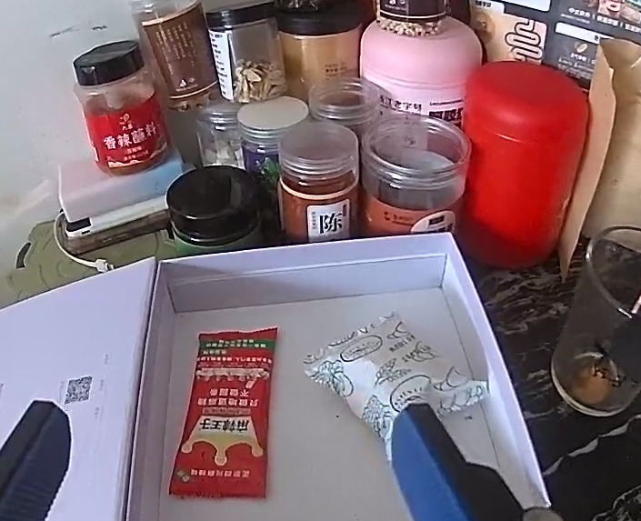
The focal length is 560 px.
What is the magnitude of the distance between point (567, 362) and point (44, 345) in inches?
14.78

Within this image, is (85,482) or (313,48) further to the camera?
(313,48)

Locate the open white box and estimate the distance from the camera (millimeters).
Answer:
(500, 387), 334 millimeters

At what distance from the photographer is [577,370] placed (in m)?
0.346

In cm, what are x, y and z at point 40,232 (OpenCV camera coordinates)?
(-28.8, -2.9, 52.6)

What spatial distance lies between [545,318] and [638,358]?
32.9 centimetres

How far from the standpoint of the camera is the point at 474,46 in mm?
443

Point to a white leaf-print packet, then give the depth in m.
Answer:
(386, 383), 0.334 m

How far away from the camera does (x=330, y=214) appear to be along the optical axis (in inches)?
16.60

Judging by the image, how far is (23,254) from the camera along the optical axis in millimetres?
516

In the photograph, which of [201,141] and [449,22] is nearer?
[449,22]

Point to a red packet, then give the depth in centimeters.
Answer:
[227, 415], 36.3 centimeters

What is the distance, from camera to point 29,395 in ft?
1.110

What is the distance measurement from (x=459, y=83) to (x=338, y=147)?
126mm

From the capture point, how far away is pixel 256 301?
44.6cm

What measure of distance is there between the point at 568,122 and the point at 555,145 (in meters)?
0.021

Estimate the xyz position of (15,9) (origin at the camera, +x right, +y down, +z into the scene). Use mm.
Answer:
(-261, -224, 402)

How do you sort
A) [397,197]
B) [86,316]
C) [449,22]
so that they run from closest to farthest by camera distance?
[86,316] < [397,197] < [449,22]

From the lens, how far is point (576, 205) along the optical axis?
440 millimetres

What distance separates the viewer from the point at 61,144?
1.628 feet
